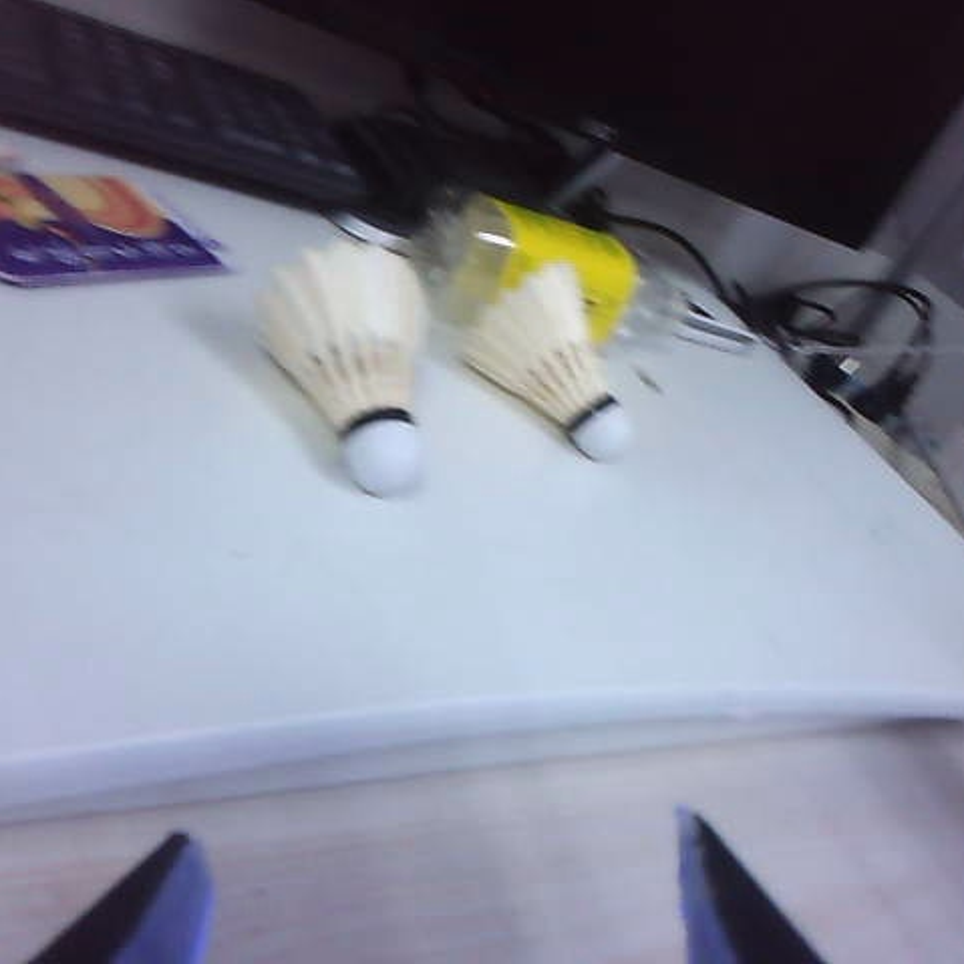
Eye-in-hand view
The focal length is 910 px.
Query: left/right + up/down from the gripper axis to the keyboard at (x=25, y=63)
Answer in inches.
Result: Left 8.2 in; up 1.8 in.
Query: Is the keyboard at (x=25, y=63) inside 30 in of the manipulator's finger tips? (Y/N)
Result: Y.
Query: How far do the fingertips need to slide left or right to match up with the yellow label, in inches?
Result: Right 1.7 in.
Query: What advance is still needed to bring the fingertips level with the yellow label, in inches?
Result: 16.2 in.
